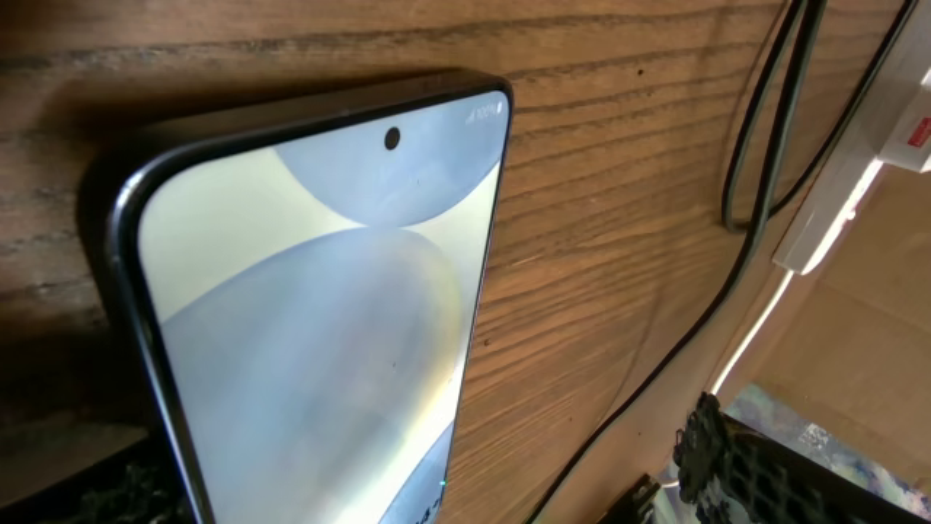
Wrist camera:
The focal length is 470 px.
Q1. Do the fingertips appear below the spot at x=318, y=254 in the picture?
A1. Yes

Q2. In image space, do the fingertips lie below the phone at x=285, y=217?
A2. Yes

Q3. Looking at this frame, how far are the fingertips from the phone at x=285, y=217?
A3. Around 55 mm

